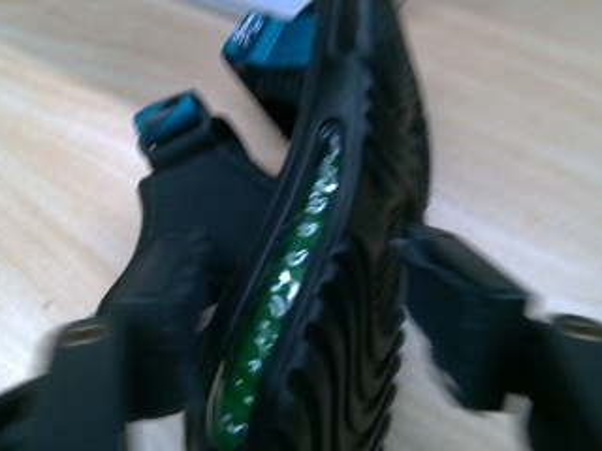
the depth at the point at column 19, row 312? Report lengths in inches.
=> 6.1
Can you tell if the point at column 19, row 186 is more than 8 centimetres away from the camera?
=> yes
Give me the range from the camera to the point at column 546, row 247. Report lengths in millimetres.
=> 170
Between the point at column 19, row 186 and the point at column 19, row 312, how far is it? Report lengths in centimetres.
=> 6.3
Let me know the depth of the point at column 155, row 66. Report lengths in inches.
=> 8.5
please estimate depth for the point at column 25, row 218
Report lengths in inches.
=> 6.9
